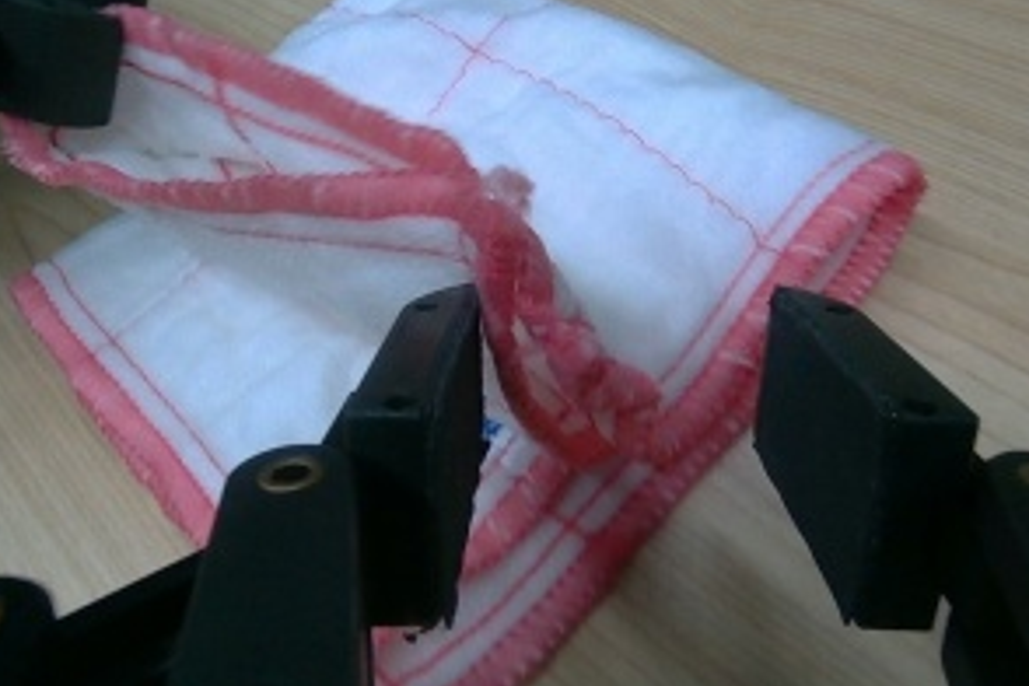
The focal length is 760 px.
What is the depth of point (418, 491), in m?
0.072
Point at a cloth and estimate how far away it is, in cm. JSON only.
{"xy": [638, 166], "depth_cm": 14.6}
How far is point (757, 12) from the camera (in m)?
0.205
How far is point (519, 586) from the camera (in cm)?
13.0
